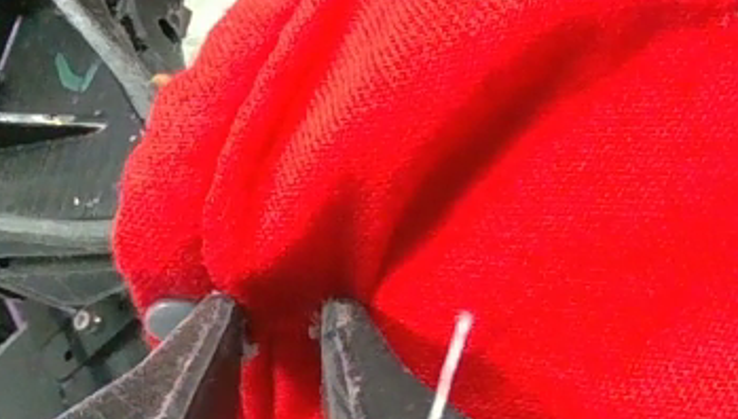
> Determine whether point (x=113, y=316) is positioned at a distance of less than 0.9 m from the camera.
Yes
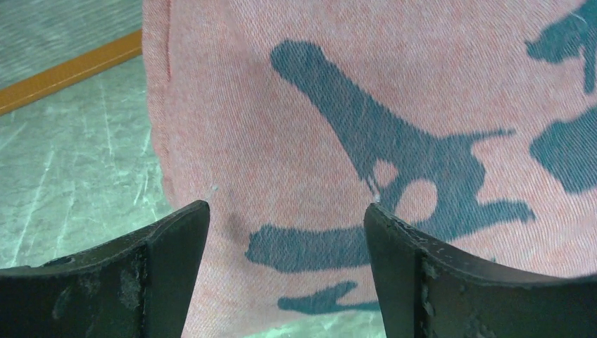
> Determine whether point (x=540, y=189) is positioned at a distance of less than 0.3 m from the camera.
Yes
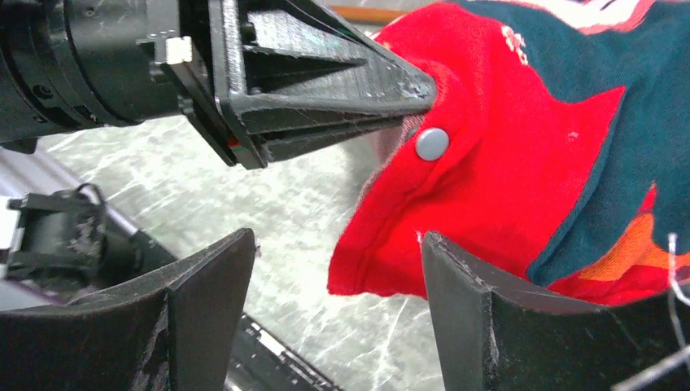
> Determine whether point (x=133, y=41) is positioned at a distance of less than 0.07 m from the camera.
No
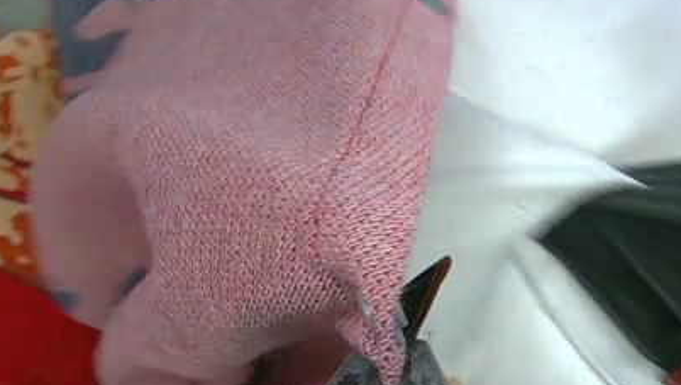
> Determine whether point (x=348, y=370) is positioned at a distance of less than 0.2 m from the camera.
Yes
